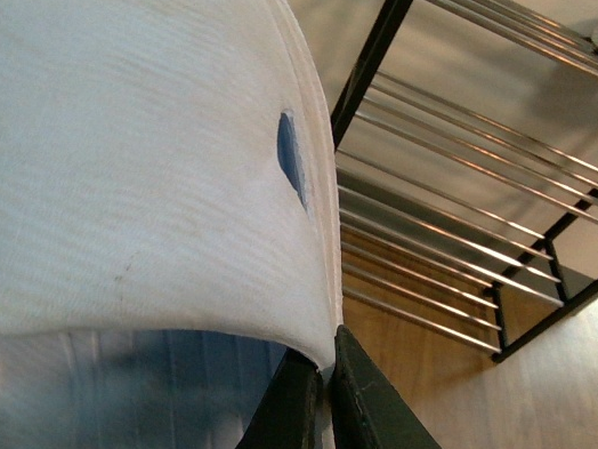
What depth would a depth sensor at the camera report for the spot at (135,51)? -> 79 mm
What depth would a depth sensor at the camera report for the spot at (225,207)? -> 73 mm
What depth would a depth sensor at the camera report for the spot at (77,271)? -> 60 mm
What depth would a depth sensor at the camera report for the spot at (16,25)? -> 78 mm
What depth would a depth sensor at the camera report for the spot at (428,336)? -> 787 mm
What depth would a depth sensor at the camera report for the spot at (177,218)? -> 67 mm
Between the spot at (16,25) and the spot at (288,151), how far is it? -> 54 mm
What's the depth to the spot at (288,151)? -> 99 mm
